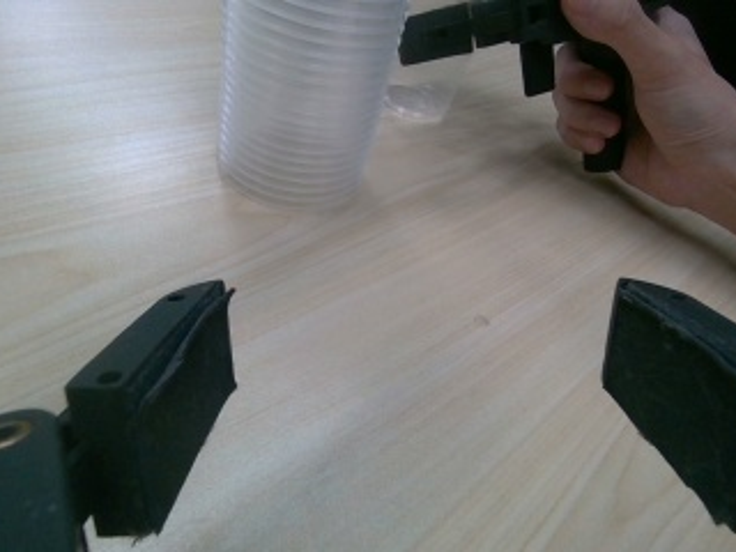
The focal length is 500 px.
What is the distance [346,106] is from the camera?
194mm

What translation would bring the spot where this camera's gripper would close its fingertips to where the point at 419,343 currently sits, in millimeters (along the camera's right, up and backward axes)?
(9, -19, -75)

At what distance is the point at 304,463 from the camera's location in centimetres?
14.6

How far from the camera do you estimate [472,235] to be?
9.56 inches

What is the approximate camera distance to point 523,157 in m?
0.31

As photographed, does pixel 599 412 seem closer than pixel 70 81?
Yes

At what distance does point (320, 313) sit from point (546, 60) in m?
0.18

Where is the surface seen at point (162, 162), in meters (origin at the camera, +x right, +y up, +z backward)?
(-0.093, 0.051, -0.224)

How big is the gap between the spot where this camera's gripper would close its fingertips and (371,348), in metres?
0.07

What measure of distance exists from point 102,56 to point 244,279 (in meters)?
0.18

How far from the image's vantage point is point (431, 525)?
0.467 ft

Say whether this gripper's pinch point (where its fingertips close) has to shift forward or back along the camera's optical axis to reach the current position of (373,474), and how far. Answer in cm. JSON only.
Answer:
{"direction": "forward", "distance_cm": 3.6}

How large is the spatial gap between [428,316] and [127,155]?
151mm

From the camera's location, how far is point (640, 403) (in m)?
0.09

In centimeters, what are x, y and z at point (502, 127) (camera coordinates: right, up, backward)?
(9.1, 10.0, -33.5)

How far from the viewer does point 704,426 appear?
7.2 cm

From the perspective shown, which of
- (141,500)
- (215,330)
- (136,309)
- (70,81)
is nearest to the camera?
(141,500)

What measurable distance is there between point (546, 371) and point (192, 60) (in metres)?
0.26

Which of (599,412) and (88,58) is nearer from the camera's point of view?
(599,412)

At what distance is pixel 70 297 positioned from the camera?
164 millimetres

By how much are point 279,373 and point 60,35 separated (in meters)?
0.25

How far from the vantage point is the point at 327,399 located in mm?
162

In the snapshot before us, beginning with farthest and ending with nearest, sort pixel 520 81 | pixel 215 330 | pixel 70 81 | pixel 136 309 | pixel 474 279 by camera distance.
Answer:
pixel 520 81
pixel 70 81
pixel 474 279
pixel 136 309
pixel 215 330

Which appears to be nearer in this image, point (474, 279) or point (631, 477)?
point (631, 477)

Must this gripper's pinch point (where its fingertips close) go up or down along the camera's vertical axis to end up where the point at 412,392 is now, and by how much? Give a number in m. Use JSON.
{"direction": "down", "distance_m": 0.034}

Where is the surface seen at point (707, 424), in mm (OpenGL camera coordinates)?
(49, -22, -72)

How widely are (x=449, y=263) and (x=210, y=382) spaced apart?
0.15 metres
